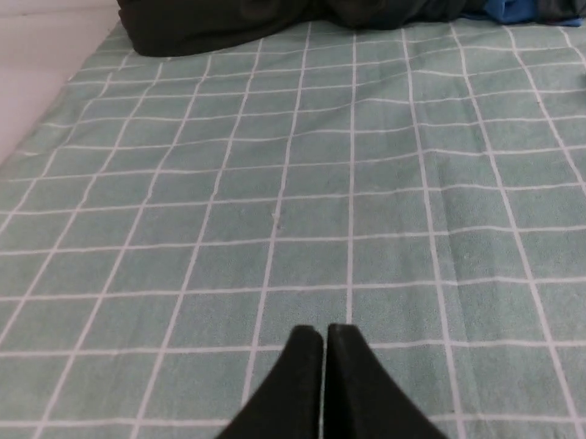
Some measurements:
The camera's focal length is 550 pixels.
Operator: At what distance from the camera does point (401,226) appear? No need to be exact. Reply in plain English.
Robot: Somewhere near 33 cm.
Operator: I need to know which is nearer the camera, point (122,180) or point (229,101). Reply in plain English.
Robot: Point (122,180) sits closer.
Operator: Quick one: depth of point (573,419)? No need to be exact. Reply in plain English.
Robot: About 22 cm from the camera.
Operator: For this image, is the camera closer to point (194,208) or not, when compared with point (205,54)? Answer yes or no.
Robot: yes
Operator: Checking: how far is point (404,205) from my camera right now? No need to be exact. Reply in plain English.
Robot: Its depth is about 34 cm.
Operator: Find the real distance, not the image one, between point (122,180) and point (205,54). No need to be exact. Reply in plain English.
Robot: 22 cm or so.
